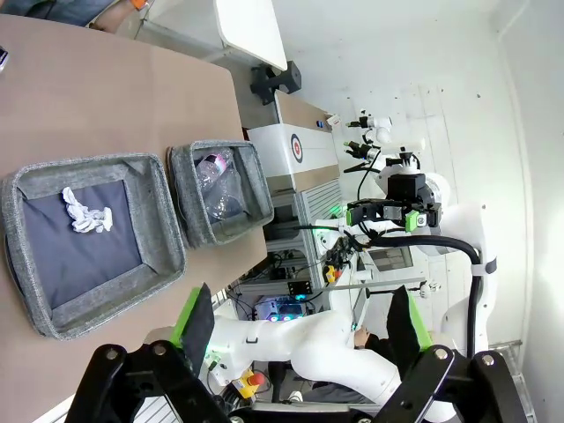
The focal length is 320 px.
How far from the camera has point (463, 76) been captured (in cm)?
266.9

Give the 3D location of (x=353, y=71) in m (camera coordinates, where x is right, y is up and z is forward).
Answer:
(0.704, 1.502, 3.055)

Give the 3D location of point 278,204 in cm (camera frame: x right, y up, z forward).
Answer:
(-4.1, 7.1, 184.4)

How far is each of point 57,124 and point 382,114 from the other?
3109 millimetres

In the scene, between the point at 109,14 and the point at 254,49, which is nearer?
the point at 109,14

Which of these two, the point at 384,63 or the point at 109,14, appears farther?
the point at 384,63

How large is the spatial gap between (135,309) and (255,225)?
0.383m

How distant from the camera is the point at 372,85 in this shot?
3029mm

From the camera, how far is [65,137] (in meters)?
0.414

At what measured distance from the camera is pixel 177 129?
2.226 feet

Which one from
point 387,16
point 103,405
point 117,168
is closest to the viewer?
point 103,405

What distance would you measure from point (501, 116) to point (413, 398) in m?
3.486

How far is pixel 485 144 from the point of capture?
2751mm

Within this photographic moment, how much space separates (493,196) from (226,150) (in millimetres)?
3072

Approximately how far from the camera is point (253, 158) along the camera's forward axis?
858 mm

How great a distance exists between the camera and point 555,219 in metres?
2.166

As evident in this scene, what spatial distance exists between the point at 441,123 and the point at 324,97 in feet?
4.087

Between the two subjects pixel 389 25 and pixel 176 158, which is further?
pixel 389 25

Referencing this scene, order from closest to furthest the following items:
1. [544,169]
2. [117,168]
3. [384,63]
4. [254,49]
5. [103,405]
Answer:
[103,405] < [117,168] < [254,49] < [544,169] < [384,63]

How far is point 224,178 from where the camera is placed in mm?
732

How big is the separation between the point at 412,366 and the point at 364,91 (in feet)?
11.002

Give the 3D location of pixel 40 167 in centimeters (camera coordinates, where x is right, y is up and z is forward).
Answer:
(-29.8, 5.9, 30.6)

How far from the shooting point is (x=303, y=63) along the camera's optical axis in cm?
322.4
